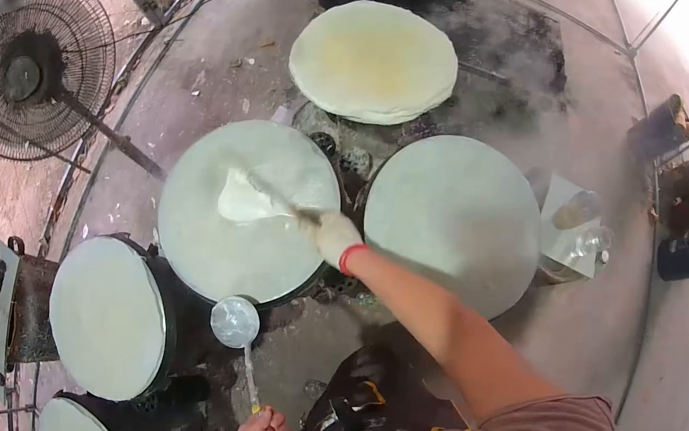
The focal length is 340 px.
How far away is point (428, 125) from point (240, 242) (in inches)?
53.12

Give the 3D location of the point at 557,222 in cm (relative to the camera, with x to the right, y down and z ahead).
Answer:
(73.9, 3.1, 98.5)

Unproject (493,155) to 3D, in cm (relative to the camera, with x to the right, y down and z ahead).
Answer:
(33.5, -13.0, 68.5)

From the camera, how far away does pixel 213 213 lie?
0.640 metres

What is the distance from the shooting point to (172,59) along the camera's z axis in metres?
1.826

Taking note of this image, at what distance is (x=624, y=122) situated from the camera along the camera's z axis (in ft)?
5.489

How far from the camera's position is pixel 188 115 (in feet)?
5.658

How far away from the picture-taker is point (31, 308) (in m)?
0.584

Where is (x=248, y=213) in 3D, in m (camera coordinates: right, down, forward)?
(-0.187, -0.003, 0.634)

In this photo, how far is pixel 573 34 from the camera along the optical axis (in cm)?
190.9

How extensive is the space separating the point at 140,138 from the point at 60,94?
4.082ft

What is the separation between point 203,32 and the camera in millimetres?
1917

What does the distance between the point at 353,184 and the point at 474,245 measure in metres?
0.487

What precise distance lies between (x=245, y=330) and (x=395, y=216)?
36.4 centimetres

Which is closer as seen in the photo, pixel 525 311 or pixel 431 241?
pixel 431 241

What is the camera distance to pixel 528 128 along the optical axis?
159.6cm

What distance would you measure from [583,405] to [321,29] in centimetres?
88.0

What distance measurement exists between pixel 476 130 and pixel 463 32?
63.2cm

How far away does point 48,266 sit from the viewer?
0.756 metres
